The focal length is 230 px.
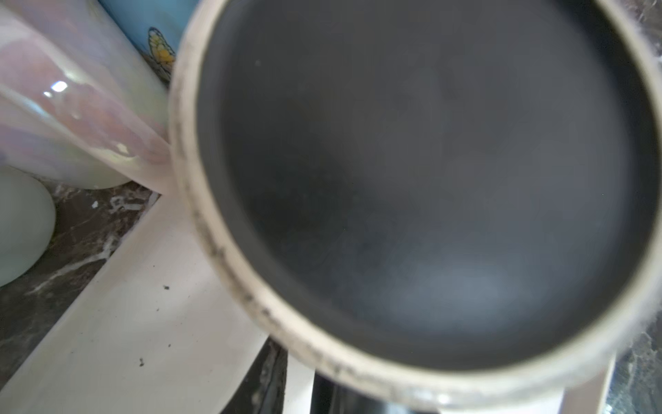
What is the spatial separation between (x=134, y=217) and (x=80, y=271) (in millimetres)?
40

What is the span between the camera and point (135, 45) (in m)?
0.132

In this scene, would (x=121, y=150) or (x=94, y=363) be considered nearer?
(x=121, y=150)

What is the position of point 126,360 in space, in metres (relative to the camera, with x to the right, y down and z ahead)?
(-0.112, 0.079, 0.128)

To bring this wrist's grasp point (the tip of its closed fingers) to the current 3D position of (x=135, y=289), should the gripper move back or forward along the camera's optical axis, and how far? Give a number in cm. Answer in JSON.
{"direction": "forward", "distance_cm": 4.1}

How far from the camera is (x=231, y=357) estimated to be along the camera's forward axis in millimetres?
132

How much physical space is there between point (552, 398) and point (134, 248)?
0.846 ft

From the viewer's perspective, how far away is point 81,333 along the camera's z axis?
127mm

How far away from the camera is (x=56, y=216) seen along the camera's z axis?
145 mm

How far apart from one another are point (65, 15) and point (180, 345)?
0.482 ft

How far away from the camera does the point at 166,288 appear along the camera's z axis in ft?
0.450

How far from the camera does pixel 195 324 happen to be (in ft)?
0.441

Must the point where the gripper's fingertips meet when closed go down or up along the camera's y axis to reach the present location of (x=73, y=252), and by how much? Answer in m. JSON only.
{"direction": "up", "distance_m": 0.026}

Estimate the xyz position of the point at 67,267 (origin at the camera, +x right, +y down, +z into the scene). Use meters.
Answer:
(-0.157, 0.033, 0.139)

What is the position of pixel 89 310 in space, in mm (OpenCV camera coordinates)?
(-129, 52, 125)

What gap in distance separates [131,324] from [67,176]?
86 millimetres

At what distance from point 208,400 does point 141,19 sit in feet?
0.626

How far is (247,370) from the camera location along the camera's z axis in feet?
0.430

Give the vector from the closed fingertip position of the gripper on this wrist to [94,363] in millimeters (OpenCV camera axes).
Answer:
(-128, 29, 33)

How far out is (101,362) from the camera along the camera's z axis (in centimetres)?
12.7

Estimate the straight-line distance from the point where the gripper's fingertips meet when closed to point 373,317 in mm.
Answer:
67

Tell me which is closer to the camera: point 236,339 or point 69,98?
point 69,98

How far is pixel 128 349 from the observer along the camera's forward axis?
0.129 meters

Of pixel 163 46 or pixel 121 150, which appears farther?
pixel 163 46

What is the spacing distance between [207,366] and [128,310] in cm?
5.5
